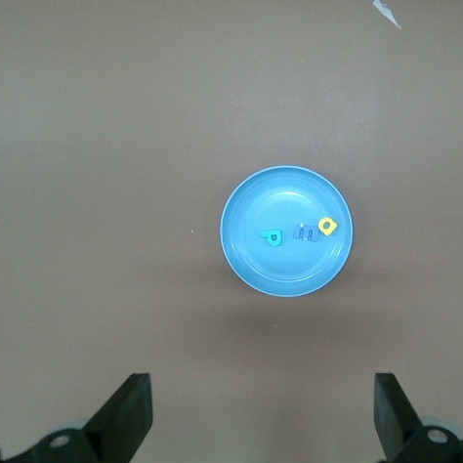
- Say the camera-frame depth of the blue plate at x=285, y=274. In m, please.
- 0.588m or so.
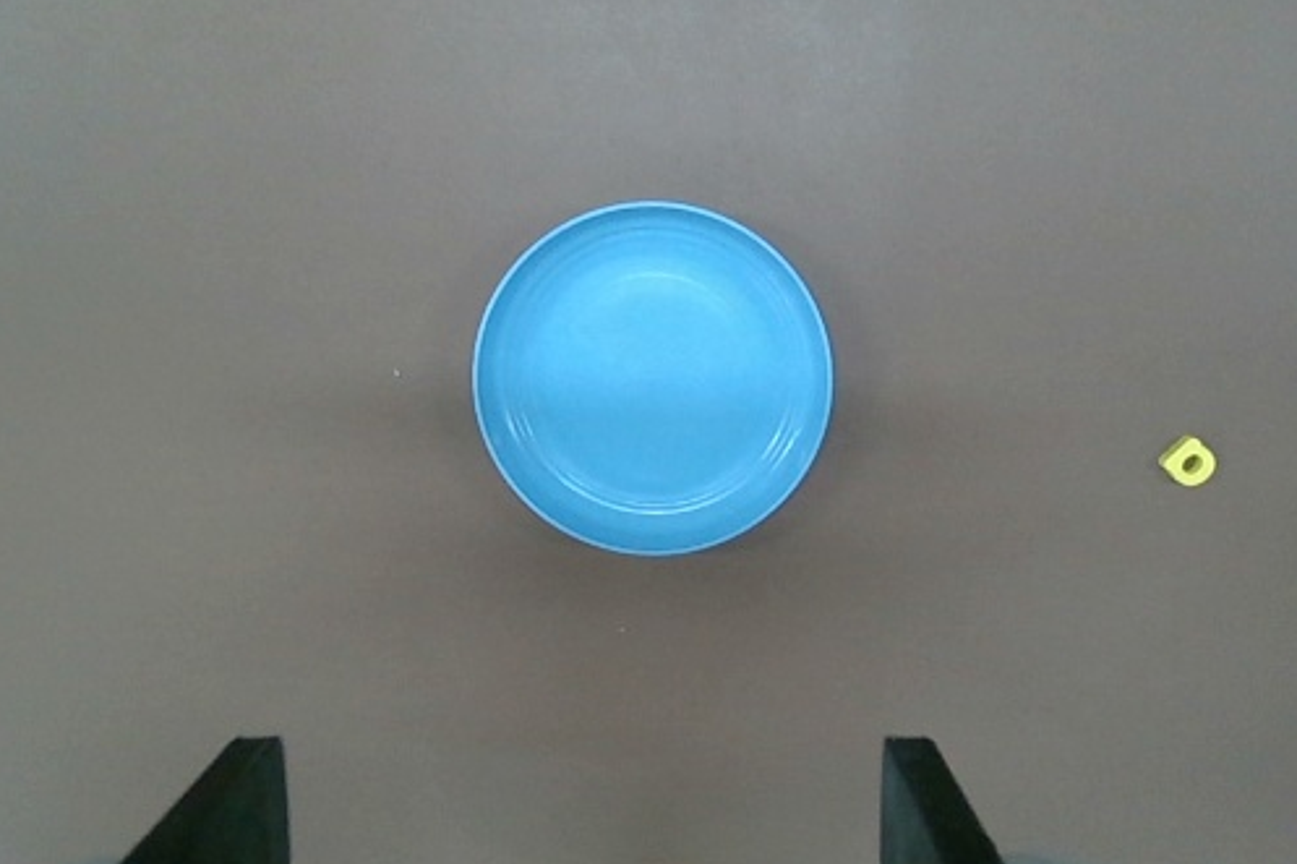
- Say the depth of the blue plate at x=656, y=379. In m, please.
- 0.572m or so.
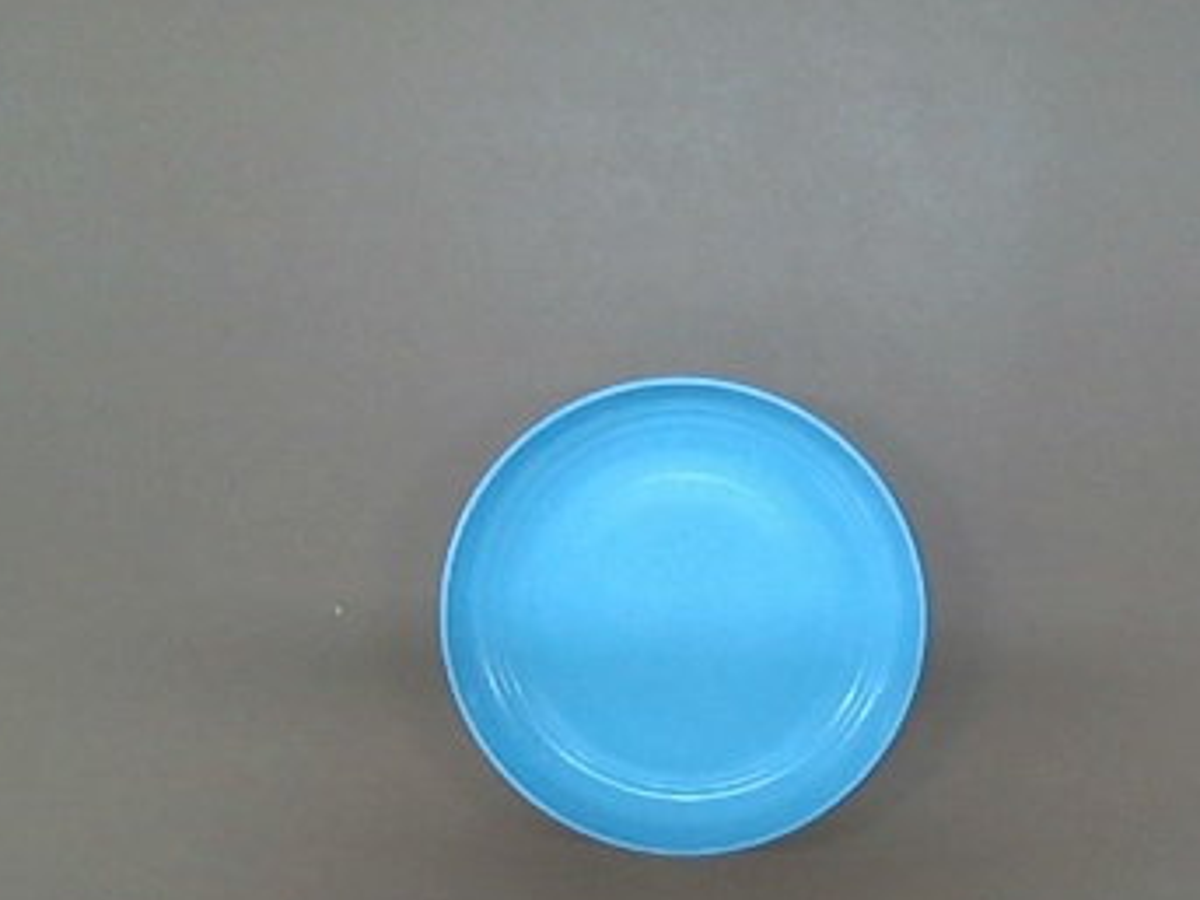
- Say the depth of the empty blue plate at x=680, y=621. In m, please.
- 0.569m or so.
